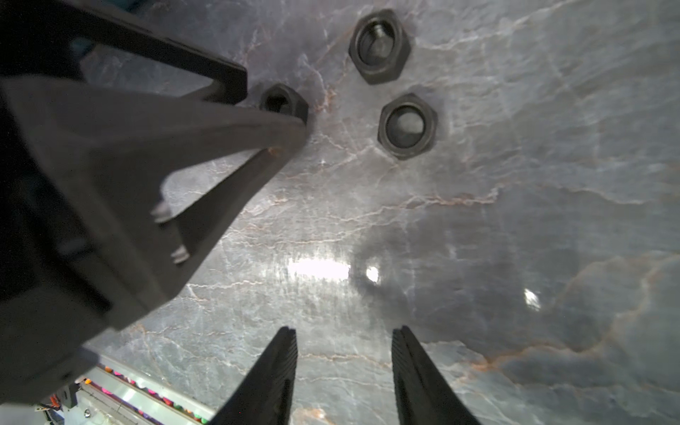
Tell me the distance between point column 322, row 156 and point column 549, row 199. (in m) Approx. 0.090 m.
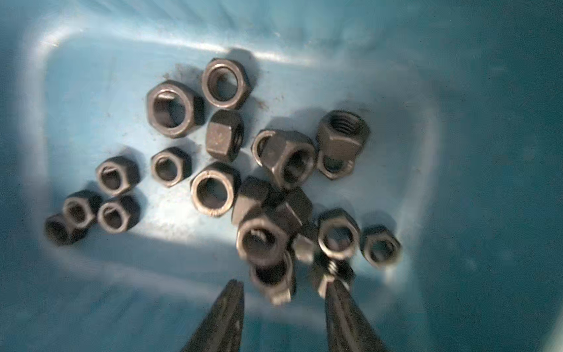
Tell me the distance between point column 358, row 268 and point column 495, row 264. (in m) Approx. 0.063 m.
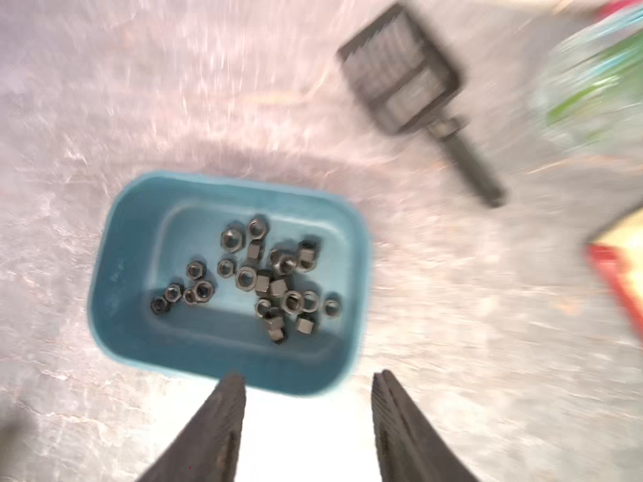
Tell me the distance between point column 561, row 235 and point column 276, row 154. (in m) Approx. 0.309 m.
